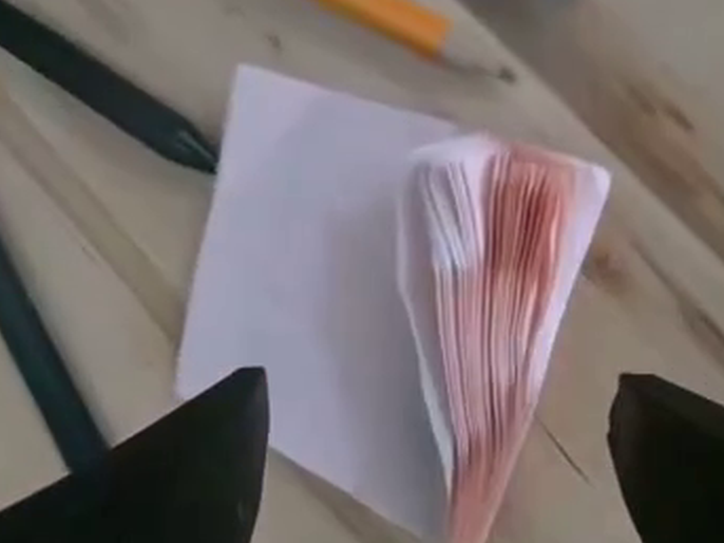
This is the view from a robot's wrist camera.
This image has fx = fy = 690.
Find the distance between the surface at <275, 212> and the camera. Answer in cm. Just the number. 14.4
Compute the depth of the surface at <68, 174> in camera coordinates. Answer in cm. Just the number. 16.4
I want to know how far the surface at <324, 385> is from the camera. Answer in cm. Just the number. 14.3
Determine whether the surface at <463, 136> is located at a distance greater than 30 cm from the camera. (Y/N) N.
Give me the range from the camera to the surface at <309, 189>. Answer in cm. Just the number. 14.0
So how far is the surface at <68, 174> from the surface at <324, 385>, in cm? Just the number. 8.0
